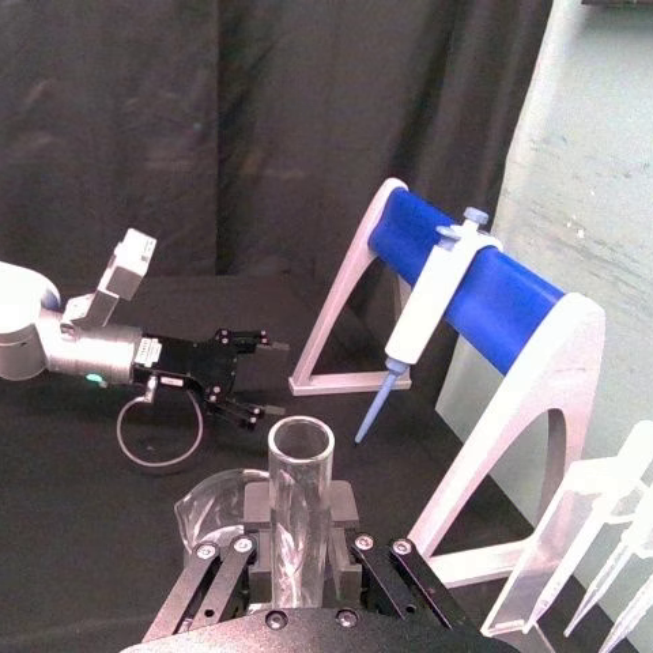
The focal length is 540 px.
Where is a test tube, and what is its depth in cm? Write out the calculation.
Position in the image: (299, 441)
Edges: (271, 512), (329, 512)
Apparent size = 329 - 271 = 58 px
Physical size: about 1.5 cm
Distance = focal length * physical size / apparent size = 540 * 1.5 / 58 = 14.0 cm
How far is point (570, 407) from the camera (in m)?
0.376
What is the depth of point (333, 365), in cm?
75.5
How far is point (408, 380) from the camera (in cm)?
72.3
